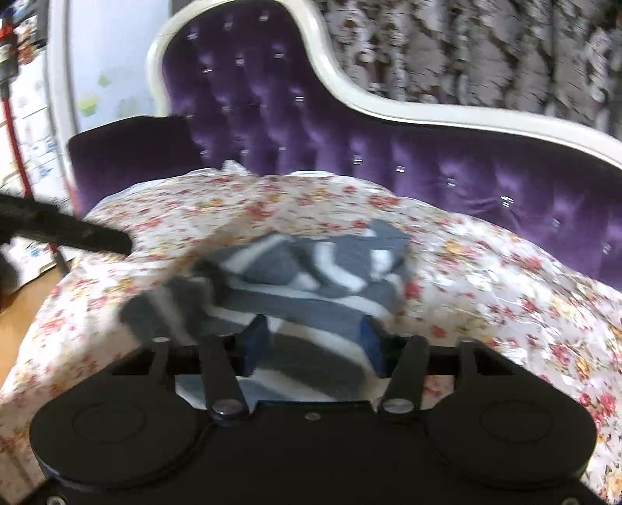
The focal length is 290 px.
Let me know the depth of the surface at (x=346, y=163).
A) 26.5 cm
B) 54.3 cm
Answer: B) 54.3 cm
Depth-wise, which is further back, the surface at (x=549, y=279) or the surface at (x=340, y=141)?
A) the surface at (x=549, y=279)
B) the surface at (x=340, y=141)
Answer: B) the surface at (x=340, y=141)
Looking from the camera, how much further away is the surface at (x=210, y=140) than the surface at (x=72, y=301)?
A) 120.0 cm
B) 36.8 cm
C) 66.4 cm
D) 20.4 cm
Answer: B) 36.8 cm
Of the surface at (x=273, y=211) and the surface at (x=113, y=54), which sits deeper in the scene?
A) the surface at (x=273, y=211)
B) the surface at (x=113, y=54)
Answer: B) the surface at (x=113, y=54)
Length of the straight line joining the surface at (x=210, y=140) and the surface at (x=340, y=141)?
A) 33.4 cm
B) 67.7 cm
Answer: A) 33.4 cm
